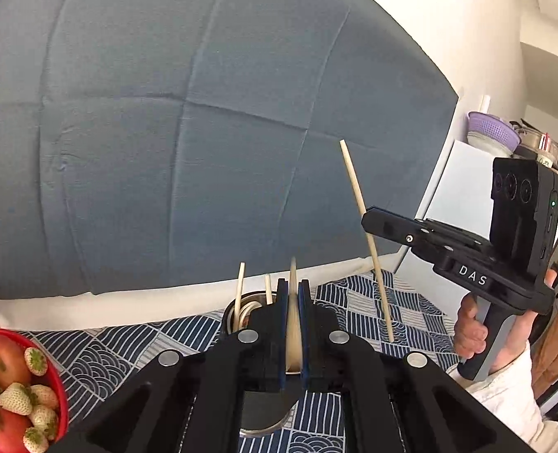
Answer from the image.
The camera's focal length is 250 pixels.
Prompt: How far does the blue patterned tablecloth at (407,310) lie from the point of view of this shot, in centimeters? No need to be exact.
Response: 56

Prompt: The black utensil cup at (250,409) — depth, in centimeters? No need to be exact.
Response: 20

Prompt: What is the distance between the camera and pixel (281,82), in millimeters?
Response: 333

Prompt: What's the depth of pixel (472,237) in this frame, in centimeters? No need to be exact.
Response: 18

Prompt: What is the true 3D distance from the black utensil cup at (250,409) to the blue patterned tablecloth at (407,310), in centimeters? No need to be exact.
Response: 51

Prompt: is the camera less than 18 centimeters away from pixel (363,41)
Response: no

